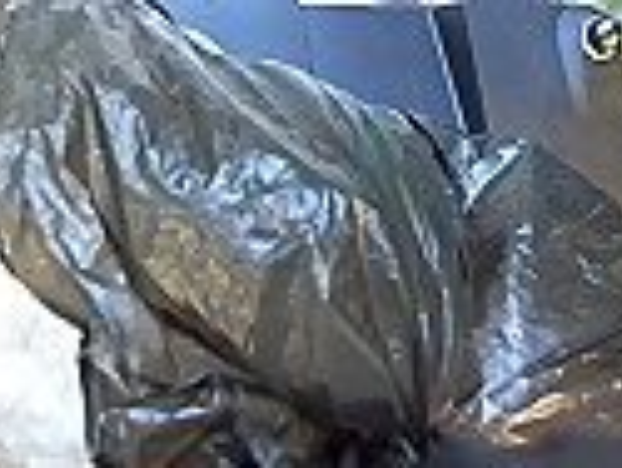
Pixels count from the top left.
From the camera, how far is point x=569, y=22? around 22.4 inches
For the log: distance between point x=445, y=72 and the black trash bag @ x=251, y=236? around 19.0 inches
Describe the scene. A blurry close-up shows dark, shiny, wrinkled plastic filling most of the view. Behind it is a smooth blue surface, and a bright white area shows at the lower left.
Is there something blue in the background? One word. Yes
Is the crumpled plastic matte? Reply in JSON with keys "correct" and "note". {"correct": false, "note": "The crumpled plastic is shiny, with bright reflections."}
